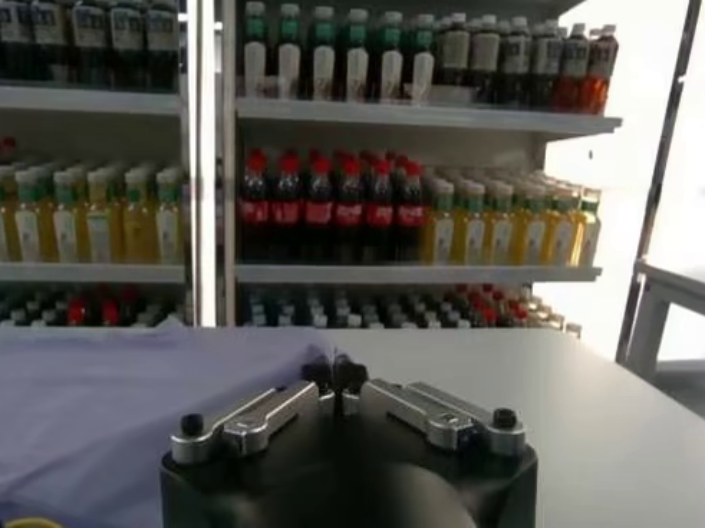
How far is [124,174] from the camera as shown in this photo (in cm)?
106.5

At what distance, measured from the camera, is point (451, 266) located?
1136mm

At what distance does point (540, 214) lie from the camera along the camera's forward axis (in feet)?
3.766

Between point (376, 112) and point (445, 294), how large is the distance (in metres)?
0.576

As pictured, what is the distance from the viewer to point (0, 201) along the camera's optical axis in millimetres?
960

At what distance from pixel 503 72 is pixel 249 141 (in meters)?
0.671

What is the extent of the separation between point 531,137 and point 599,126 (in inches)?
13.75

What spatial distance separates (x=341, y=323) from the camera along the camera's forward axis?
1.141 m

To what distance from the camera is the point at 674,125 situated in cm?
105.1

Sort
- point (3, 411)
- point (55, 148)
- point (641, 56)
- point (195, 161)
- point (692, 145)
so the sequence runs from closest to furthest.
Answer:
point (3, 411), point (195, 161), point (55, 148), point (641, 56), point (692, 145)

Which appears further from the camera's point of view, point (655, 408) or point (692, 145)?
point (692, 145)

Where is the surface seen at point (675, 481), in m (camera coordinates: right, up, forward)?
(0.223, -0.151, 0.341)

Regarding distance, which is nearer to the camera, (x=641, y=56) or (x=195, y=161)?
(x=195, y=161)

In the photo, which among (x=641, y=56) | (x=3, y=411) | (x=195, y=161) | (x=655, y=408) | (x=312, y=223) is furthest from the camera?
(x=641, y=56)

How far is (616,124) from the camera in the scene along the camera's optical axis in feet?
3.781

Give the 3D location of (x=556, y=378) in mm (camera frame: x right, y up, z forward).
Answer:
(198, -112, 476)

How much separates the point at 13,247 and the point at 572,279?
127.9 centimetres

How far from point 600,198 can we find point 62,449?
3.910 ft

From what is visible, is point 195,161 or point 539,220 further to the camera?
point 539,220

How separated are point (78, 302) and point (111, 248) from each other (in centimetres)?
19.2

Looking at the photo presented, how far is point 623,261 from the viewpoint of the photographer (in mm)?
1819

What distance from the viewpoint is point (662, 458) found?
1.192 ft

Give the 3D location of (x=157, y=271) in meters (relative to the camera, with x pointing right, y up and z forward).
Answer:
(-0.426, -0.017, 1.008)
